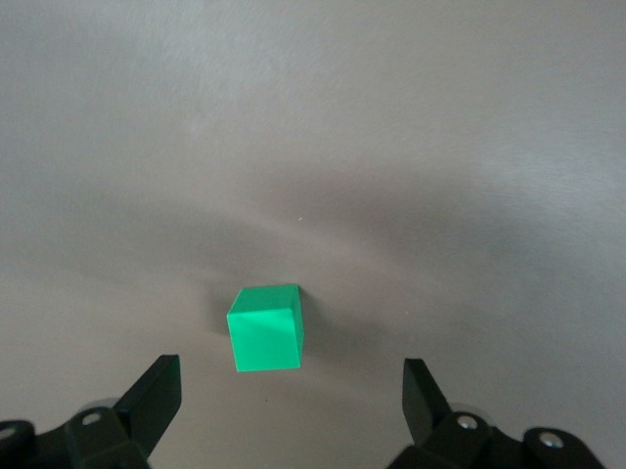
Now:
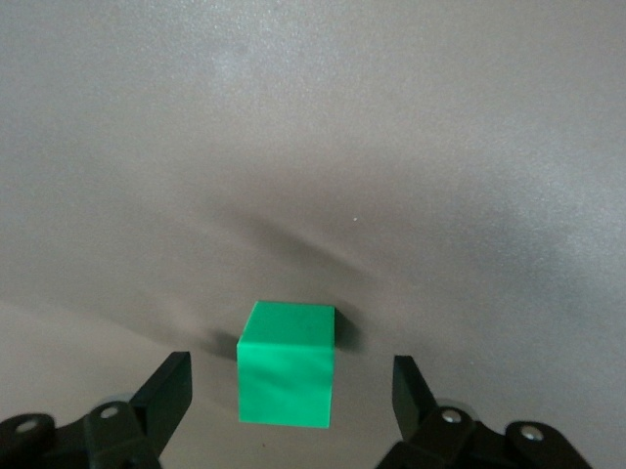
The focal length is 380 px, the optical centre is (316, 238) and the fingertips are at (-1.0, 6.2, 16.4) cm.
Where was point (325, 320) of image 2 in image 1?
[289, 294]
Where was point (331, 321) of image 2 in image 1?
[295, 294]
